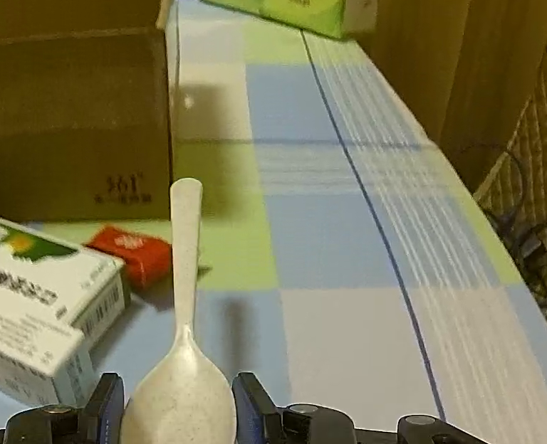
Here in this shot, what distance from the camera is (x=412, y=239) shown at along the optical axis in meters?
0.35

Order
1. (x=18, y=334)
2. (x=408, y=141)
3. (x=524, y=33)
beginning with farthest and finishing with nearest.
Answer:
(x=524, y=33) > (x=408, y=141) > (x=18, y=334)

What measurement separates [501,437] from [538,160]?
0.74 meters

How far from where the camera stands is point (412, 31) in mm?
857

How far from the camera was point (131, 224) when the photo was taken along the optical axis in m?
0.33

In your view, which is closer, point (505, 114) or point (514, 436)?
point (514, 436)

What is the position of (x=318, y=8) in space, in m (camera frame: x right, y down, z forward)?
(0.064, -0.267, 0.634)

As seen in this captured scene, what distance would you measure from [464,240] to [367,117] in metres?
0.18

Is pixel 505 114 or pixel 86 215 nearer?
pixel 86 215

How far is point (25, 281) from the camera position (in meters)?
0.24

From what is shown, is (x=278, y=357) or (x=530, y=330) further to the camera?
(x=530, y=330)

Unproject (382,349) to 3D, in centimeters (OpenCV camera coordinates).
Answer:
(5.8, 6.5, 27.0)

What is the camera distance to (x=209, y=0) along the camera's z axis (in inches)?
29.17

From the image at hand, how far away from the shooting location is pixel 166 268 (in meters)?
0.29

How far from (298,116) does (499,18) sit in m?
0.62

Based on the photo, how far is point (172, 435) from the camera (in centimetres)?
12.0

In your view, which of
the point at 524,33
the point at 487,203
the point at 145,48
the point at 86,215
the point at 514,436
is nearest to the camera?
the point at 514,436

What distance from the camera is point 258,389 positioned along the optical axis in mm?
121

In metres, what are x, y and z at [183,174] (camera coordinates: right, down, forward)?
(-0.065, -0.035, 0.384)

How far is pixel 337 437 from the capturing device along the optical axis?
86 mm

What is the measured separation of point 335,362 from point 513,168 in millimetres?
783

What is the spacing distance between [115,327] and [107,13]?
308 millimetres

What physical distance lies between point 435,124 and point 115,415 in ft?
3.16
